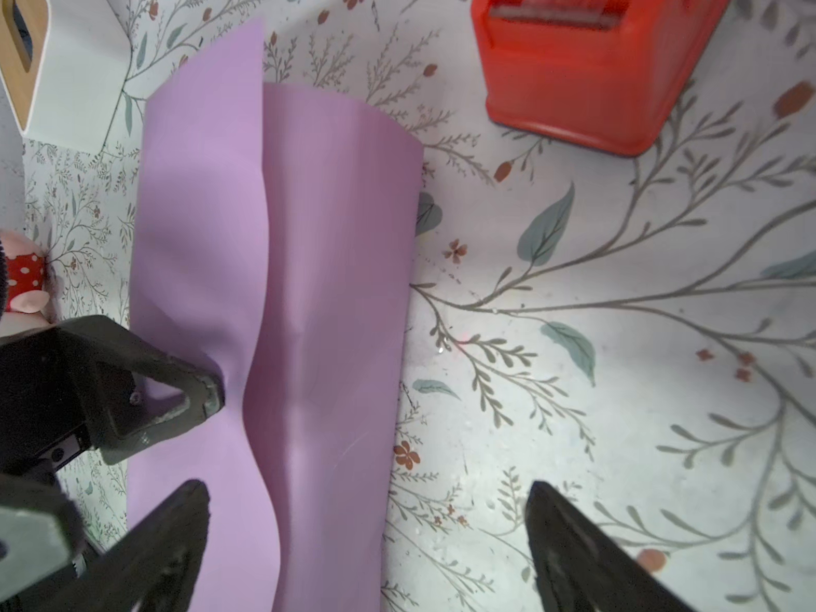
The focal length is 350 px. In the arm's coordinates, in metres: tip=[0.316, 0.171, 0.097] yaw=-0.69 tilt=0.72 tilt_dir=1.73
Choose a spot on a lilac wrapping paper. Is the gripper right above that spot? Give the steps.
Lilac wrapping paper: pixel (279, 176)
Going straight down, the gripper lands at: (468, 418)
Error right in the image ≈ -0.040 m
Error up in the image ≈ 0.090 m
Image right, in the arm's axes = (cos(yaw), sin(yaw)) = (cos(-0.69), sin(-0.69)) = (0.771, -0.637)
Image up, in the arm's axes = (-sin(yaw), cos(yaw)) = (0.637, 0.771)
Move = error right * image right + error up * image up = -0.040 * (0.771, -0.637) + 0.090 * (0.637, 0.771) = (0.026, 0.095) m
Goal = tip + move = (0.316, 0.171) + (0.026, 0.095) = (0.342, 0.266) m
Distance to move = sqrt(0.026^2 + 0.095^2) = 0.098 m
Lined up (within 0.02 m)? 0.098 >= 0.02, so no
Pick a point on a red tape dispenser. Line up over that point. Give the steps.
Red tape dispenser: pixel (586, 66)
Going straight down, the gripper lands at: (468, 418)
Error right in the image ≈ 0.049 m
Error up in the image ≈ 0.109 m
Image right, in the arm's axes = (cos(yaw), sin(yaw)) = (cos(-0.69), sin(-0.69)) = (0.771, -0.637)
Image up, in the arm's axes = (-sin(yaw), cos(yaw)) = (0.637, 0.771)
Move = error right * image right + error up * image up = 0.049 * (0.771, -0.637) + 0.109 * (0.637, 0.771) = (0.107, 0.053) m
Goal = tip + move = (0.316, 0.171) + (0.107, 0.053) = (0.423, 0.224) m
Distance to move = sqrt(0.107^2 + 0.053^2) = 0.119 m
Already lined up (within 0.02 m)? 0.119 >= 0.02, so no
